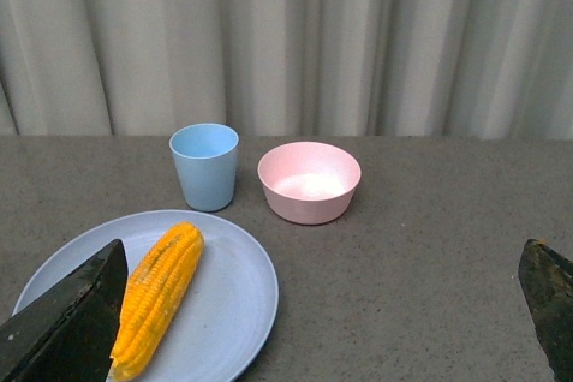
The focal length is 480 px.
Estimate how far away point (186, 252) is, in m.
0.442
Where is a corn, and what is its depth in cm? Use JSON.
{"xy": [157, 284], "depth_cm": 39.6}
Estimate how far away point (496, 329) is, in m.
0.416
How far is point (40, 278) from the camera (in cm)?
43.3
